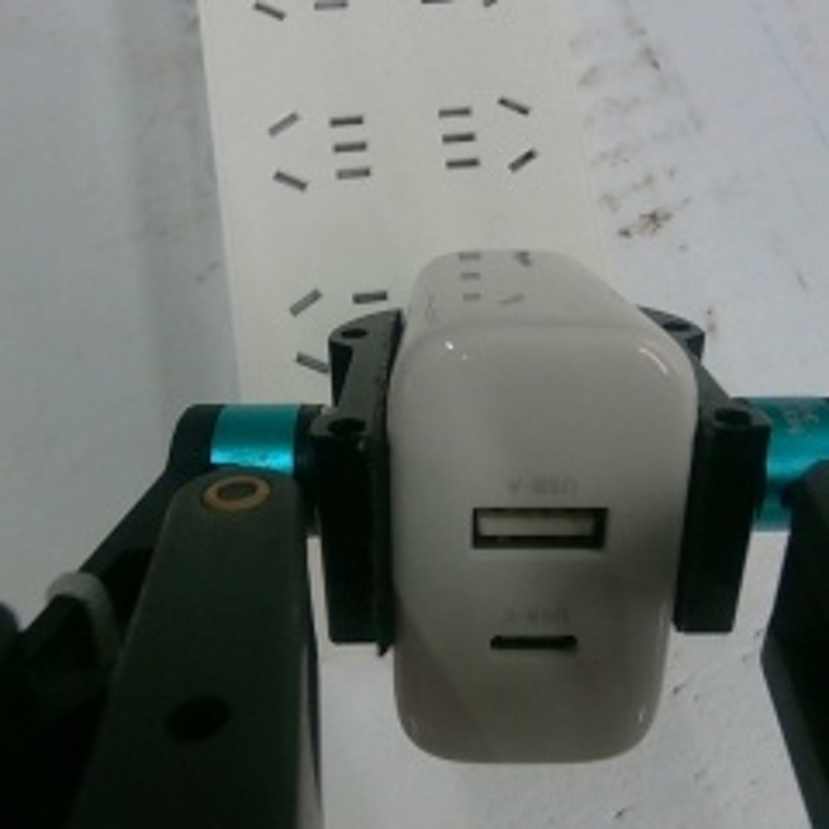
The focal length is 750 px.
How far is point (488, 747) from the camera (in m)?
0.097
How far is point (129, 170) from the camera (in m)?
0.194
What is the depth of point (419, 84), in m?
0.174
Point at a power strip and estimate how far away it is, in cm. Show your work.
Location: (395, 115)
Endpoints: (223, 204), (587, 166)
Size in pixels = sqrt((587 - 223)^2 + (204 - 166)^2) = 366 px
True size ≈ 8.4 cm
Depth = focal length * true size / size in pixels = 750 * 8.4 / 366 = 17.2 cm
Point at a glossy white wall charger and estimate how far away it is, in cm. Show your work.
Location: (544, 395)
Endpoints: (392, 507), (682, 507)
Size in pixels = 682 - 392 = 290 px
True size ≈ 3.3 cm
Depth = focal length * true size / size in pixels = 750 * 3.3 / 290 = 8.5 cm
